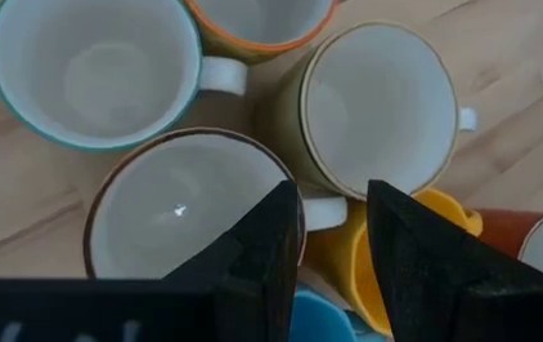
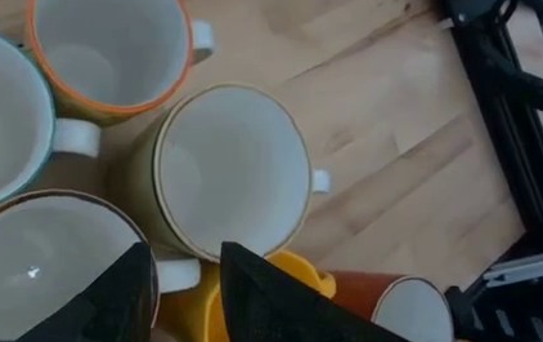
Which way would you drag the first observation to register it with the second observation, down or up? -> Down
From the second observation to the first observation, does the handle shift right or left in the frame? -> Right
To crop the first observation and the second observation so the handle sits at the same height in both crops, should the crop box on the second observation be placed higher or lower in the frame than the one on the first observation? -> Lower
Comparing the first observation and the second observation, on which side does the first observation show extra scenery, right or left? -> Left
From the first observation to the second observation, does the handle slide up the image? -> No
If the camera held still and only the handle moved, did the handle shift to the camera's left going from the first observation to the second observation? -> Yes
